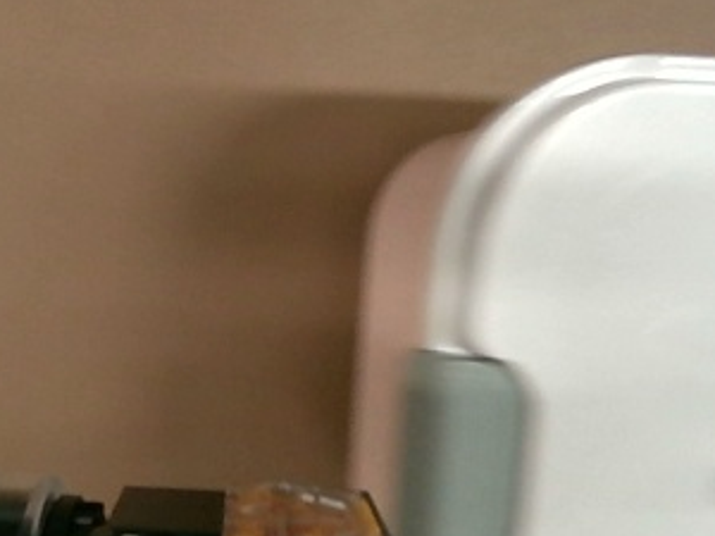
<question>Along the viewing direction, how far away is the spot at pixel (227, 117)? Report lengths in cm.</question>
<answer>38.9</answer>
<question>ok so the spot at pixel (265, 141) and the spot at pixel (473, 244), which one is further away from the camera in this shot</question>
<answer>spot at pixel (265, 141)</answer>
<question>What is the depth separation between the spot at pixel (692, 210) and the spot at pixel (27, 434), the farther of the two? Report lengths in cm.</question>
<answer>10.1</answer>
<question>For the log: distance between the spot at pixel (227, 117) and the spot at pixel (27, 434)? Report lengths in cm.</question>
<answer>16.1</answer>
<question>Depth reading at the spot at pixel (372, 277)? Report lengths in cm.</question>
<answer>39.9</answer>
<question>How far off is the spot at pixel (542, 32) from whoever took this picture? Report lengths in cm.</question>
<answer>42.5</answer>
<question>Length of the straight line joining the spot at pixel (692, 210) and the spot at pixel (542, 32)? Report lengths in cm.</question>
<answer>17.0</answer>
